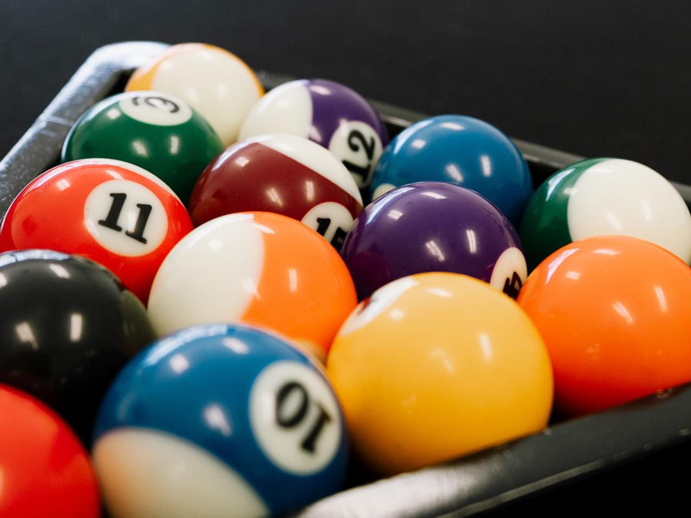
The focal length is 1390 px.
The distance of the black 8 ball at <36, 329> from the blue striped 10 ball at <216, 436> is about 2.1 inches.
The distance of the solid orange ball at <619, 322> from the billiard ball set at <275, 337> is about 3.6 inches.
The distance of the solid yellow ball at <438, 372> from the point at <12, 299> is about 4.0 inches.
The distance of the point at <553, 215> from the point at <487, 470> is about 5.9 inches.
